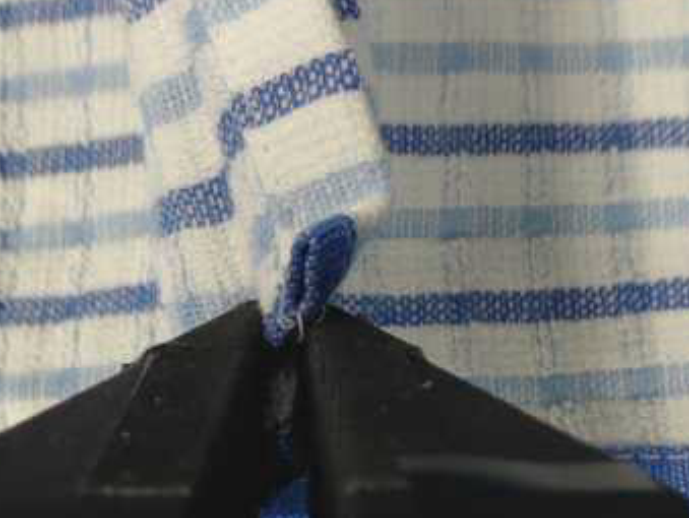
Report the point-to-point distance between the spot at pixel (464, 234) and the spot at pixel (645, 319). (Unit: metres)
0.031 m

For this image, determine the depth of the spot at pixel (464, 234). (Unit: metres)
0.212 m

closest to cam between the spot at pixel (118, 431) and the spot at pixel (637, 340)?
the spot at pixel (118, 431)

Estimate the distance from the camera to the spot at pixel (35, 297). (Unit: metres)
0.212 m

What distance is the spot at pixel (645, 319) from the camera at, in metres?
0.210 m

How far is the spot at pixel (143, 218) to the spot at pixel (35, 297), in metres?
0.022 m

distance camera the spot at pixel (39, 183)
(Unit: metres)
0.218 m

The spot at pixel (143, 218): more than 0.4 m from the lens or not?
no

